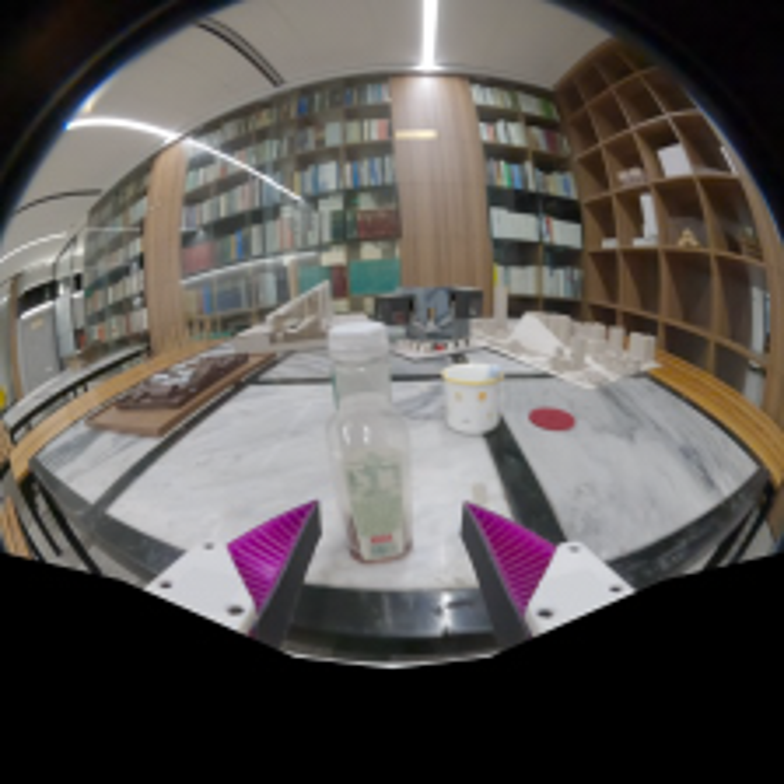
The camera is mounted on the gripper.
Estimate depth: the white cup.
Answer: 438 millimetres
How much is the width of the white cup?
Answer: 82 millimetres
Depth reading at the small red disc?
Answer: 492 millimetres
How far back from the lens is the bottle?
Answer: 204 millimetres
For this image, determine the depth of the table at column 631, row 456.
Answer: 348 millimetres
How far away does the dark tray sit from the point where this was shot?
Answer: 624 millimetres
